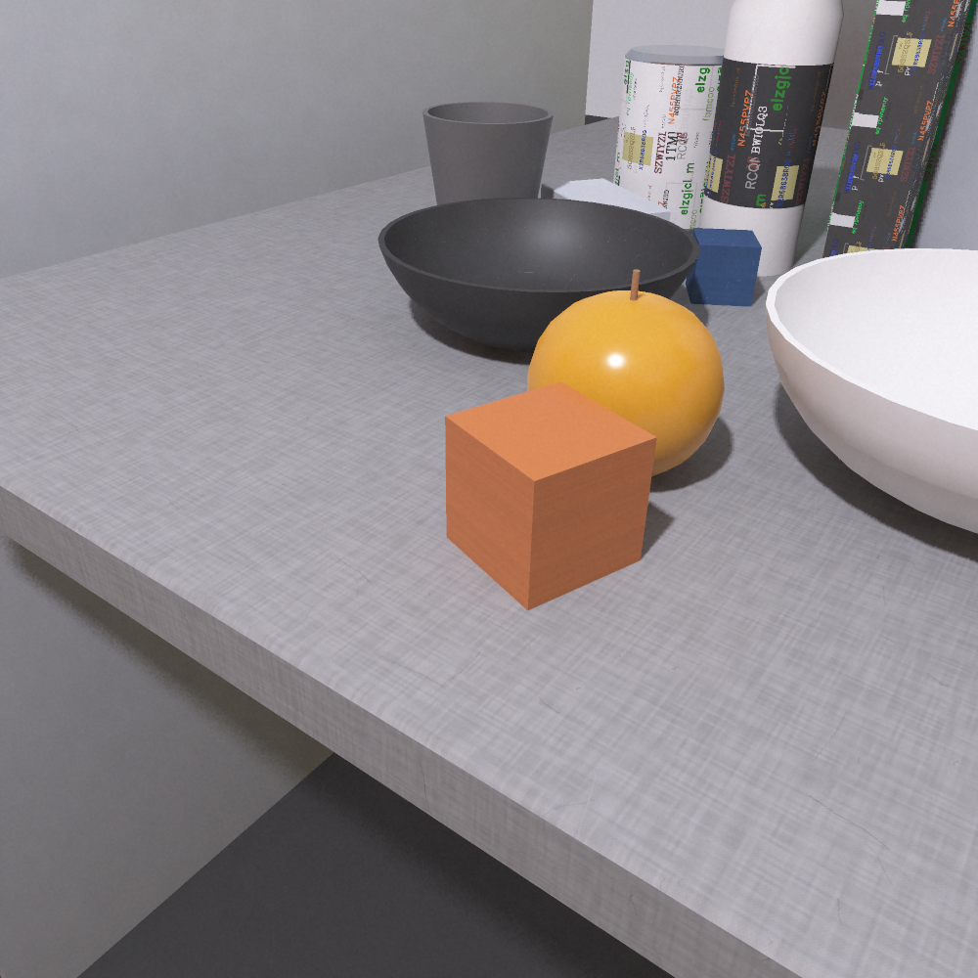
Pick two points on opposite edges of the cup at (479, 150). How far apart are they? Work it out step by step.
Actual span ≈ 6.9 cm
Endpoints: (430, 155), (547, 145)
Apparent span = √((547 - 430)² + (155 - 145)²) = 117 px
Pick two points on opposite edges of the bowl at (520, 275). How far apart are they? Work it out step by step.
Actual span ≈ 13.2 cm
Endpoints: (393, 275), (687, 275)
Apparent span = 687 - 393 = 294 px
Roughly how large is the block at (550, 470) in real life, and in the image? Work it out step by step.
Actual span ≈ 7.0 cm
Endpoints: (550, 385), (552, 599)
Apparent span = √((552 - 550)² + (599 - 385)²) = 214 px
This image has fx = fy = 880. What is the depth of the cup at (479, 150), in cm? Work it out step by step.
Distance from the camera = focal length × actual span / apparent span = 880 × 6.9 / 117 = 51.9 cm
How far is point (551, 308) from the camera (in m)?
0.373
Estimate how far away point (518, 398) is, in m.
0.282
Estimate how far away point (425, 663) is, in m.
0.244
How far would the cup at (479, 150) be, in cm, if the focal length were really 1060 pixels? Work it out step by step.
Distance from the camera = focal length × actual span / apparent span = 1060 × 6.9 / 117 = 62.5 cm
